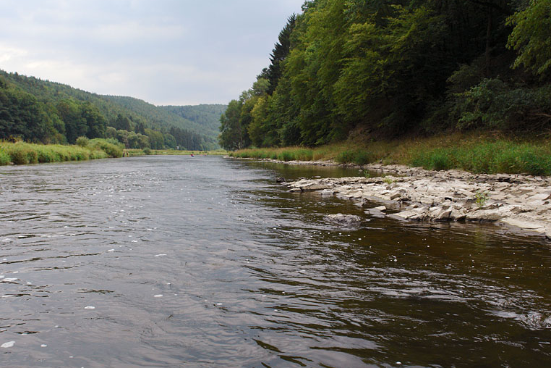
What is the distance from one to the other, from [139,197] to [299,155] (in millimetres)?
27428

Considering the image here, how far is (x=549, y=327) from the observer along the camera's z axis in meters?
3.82

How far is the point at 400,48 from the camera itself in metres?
26.3

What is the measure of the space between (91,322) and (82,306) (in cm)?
47

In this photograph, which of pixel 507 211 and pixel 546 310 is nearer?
pixel 546 310

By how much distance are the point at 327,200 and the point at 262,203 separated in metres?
2.36

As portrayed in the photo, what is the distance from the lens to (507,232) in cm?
808

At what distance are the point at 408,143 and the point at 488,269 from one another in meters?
23.3

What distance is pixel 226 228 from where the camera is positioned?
8.55 m

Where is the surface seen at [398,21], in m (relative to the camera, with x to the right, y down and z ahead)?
(8.68, -11.47, 25.85)

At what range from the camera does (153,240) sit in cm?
735

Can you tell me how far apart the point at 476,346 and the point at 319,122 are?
1596 inches

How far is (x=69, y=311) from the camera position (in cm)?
414

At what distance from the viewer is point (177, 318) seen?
403 cm

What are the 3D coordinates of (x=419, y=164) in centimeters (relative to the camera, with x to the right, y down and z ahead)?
(854, -115, 2205)

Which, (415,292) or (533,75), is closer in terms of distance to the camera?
(415,292)

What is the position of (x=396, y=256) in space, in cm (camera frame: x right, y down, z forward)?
(210, 125, 643)

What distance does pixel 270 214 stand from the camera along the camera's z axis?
10.5m

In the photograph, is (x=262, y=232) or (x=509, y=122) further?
(x=509, y=122)

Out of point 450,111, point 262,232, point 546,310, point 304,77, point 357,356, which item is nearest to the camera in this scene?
point 357,356

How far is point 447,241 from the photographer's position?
739 cm

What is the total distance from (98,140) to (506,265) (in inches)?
2965

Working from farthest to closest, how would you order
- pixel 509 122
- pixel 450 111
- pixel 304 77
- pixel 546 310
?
1. pixel 304 77
2. pixel 450 111
3. pixel 509 122
4. pixel 546 310
